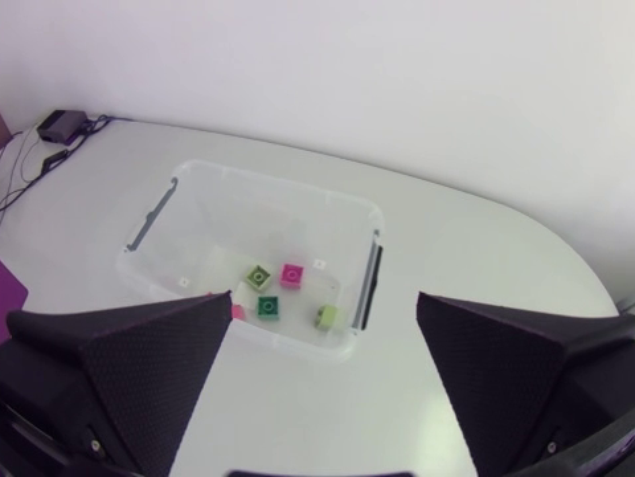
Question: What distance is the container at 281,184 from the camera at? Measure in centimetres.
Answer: 37 centimetres

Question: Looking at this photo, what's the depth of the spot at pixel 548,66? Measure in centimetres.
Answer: 34 centimetres

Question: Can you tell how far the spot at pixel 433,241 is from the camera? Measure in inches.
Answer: 21 inches

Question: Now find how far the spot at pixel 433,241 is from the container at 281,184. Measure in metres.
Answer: 0.32 metres

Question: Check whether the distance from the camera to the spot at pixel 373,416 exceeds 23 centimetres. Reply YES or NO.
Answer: YES

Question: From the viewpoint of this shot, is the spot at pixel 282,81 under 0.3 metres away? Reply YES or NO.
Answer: NO

